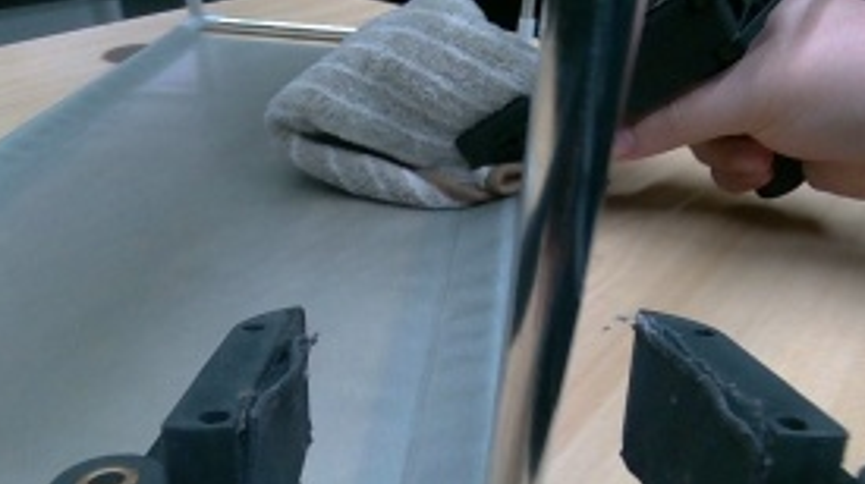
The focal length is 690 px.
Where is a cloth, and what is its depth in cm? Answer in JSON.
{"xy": [372, 111], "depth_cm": 31.3}
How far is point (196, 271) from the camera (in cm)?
27.8
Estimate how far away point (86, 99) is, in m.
0.415
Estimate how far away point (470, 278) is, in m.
0.283
